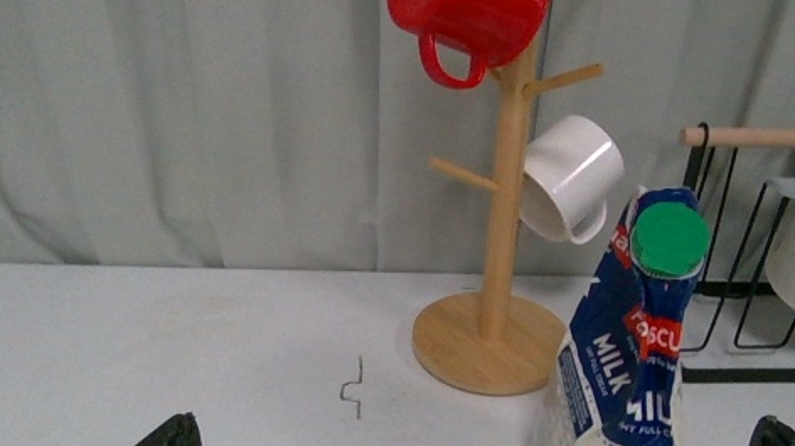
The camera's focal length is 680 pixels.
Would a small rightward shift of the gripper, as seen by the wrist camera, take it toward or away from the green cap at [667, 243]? toward
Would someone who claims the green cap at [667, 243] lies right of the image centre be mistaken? no
